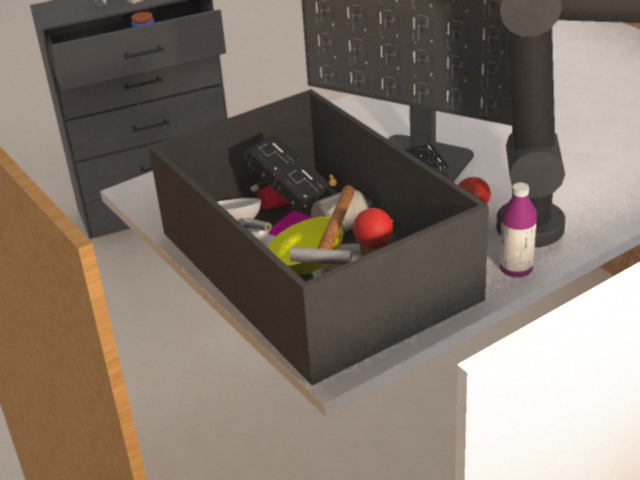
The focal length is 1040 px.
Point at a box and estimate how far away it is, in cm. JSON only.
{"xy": [286, 172], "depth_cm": 216.3}
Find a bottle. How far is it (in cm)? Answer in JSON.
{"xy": [518, 233], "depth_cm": 200.1}
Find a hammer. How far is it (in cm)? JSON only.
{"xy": [328, 237], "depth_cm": 192.7}
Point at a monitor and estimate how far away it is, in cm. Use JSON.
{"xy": [414, 61], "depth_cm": 230.2}
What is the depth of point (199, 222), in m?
2.040
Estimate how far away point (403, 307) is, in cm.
188.4
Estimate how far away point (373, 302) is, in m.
1.832
